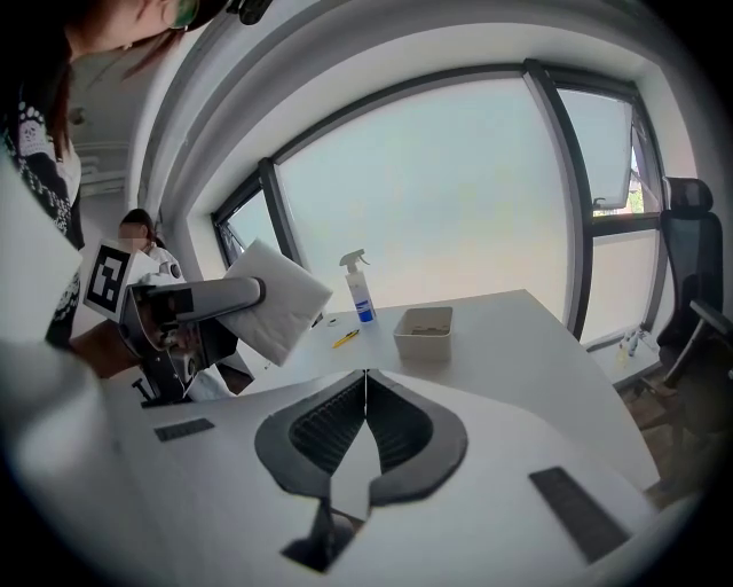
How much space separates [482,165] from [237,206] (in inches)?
67.39

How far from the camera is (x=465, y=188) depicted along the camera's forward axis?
68.9 centimetres

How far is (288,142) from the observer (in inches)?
32.60

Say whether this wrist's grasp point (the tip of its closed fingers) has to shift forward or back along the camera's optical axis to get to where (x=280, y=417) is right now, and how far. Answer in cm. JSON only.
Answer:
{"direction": "back", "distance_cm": 5.0}

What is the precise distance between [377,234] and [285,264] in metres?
0.82

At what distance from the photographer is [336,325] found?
2.113 ft

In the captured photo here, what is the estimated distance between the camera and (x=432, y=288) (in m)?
0.92

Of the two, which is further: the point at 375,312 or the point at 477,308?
the point at 375,312

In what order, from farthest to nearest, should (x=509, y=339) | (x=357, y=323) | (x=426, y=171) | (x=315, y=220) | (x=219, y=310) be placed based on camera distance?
1. (x=315, y=220)
2. (x=426, y=171)
3. (x=357, y=323)
4. (x=509, y=339)
5. (x=219, y=310)

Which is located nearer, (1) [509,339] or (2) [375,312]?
(1) [509,339]

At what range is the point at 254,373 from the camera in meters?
1.49

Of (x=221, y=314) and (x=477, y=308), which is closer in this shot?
(x=221, y=314)

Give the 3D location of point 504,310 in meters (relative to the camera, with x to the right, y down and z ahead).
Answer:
(0.377, 0.058, 0.409)

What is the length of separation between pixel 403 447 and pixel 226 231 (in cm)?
203.3

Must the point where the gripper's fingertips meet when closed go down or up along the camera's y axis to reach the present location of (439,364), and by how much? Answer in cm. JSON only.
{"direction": "down", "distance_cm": 10.1}

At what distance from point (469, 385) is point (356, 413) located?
256mm

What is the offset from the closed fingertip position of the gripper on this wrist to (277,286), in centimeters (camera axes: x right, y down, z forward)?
(-8.0, -5.6, 4.7)

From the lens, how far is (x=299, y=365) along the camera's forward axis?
1.489 ft

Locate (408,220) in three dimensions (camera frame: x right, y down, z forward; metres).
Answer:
(0.201, -0.350, 0.839)

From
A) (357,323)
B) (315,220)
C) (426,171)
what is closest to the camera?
(357,323)

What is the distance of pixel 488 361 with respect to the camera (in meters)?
0.28

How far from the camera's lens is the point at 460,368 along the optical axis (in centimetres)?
29.5

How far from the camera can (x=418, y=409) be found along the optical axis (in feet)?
0.21

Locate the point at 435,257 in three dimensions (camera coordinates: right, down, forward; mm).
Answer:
(345, -165, 855)

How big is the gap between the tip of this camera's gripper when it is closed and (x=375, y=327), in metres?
0.45

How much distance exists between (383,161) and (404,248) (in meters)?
0.47

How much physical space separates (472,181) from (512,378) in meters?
0.83
